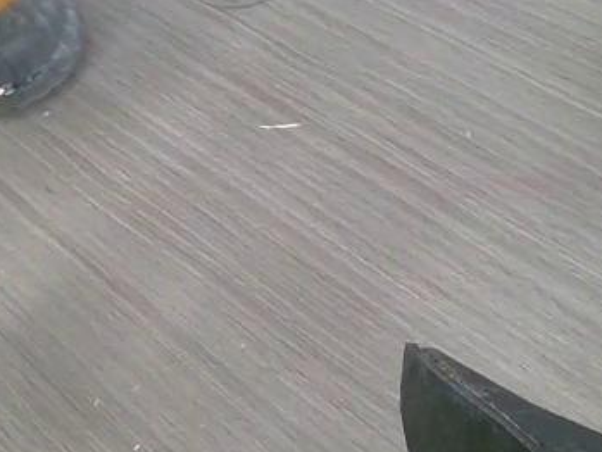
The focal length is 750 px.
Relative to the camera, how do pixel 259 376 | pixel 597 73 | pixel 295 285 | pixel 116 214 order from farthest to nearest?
pixel 597 73, pixel 116 214, pixel 295 285, pixel 259 376

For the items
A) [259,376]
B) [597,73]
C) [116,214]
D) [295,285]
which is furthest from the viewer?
[597,73]

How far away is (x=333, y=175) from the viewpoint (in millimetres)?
455

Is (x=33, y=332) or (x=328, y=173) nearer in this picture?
(x=33, y=332)

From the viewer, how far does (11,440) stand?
0.382 m

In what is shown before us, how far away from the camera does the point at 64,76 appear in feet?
1.625

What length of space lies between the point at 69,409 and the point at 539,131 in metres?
0.313

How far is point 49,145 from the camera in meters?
0.480

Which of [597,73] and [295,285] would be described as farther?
[597,73]

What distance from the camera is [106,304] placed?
16.53 inches

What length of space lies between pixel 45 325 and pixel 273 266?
0.136 m

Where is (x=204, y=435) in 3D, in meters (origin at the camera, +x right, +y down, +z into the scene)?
(-0.051, 0.109, 0.380)

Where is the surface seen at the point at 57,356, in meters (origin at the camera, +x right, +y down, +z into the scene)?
(-0.138, 0.074, 0.406)

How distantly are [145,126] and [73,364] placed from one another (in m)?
0.165

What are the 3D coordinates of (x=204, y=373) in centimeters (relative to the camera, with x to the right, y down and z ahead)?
(-5.3, 8.0, 39.6)

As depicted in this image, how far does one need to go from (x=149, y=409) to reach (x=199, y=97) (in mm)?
210

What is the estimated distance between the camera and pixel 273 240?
1.429ft

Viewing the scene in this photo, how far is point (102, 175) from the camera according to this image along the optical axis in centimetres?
46.5

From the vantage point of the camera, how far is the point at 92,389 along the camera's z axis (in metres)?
0.395

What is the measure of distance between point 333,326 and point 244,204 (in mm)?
95

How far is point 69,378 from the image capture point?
0.398m

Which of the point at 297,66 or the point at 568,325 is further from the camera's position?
the point at 297,66

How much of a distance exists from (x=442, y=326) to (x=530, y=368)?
0.155 feet
